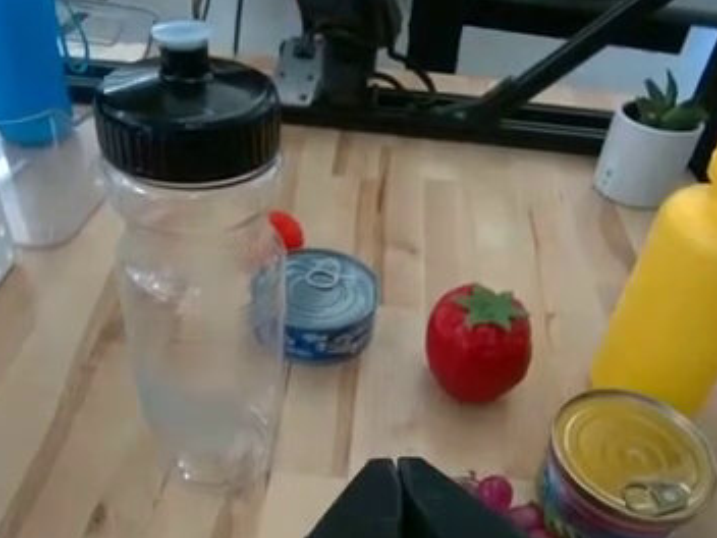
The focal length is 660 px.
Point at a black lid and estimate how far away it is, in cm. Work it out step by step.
Pixel: (190, 117)
Edges: (96, 101), (278, 101)
Apparent size = 278 - 96 = 182 px
True size ≈ 6.2 cm
Depth = focal length × true size / apparent size = 660 × 6.2 / 182 = 22.5 cm
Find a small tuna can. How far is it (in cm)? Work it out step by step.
Pixel: (628, 473)
Edges: (561, 411), (681, 525)
Apparent size = √((681 - 561)² + (525 - 411)²) = 166 px
True size ≈ 8.0 cm
Depth = focal length × true size / apparent size = 660 × 8.0 / 166 = 31.8 cm
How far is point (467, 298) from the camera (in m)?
0.395
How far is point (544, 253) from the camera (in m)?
0.542
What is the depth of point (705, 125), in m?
0.623
